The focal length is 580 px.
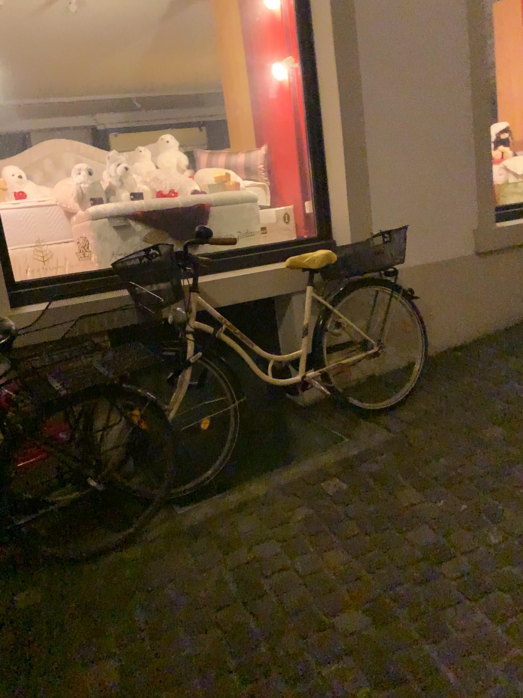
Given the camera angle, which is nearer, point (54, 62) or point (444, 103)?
point (54, 62)

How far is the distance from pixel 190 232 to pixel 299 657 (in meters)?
2.17

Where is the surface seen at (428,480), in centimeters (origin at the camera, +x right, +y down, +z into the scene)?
(70, 57, 240)

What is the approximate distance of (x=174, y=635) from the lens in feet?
5.86

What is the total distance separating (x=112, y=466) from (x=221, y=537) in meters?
0.50

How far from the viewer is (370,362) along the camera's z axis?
3074 mm

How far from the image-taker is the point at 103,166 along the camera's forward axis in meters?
2.88

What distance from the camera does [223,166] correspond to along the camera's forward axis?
3211 millimetres

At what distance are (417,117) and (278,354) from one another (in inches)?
64.2

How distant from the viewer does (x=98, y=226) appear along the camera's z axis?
296 cm

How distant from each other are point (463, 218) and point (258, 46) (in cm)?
170

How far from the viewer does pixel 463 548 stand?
196 centimetres

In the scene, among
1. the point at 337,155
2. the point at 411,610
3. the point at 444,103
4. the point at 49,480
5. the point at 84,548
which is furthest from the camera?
the point at 444,103

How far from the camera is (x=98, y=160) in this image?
2.87 metres

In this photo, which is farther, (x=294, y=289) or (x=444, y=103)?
(x=444, y=103)

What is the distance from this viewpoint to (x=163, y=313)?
2.44 metres

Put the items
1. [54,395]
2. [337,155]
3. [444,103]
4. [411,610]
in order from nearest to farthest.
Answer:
[411,610] < [54,395] < [337,155] < [444,103]

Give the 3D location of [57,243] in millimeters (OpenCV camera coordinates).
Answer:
(-989, -480, 2809)

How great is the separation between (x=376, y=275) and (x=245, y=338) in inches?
30.0

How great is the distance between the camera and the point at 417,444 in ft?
8.86

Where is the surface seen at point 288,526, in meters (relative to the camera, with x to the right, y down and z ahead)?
(0.11, 0.72, 2.24)

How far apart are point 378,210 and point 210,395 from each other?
1.46m

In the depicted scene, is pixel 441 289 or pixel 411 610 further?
pixel 441 289
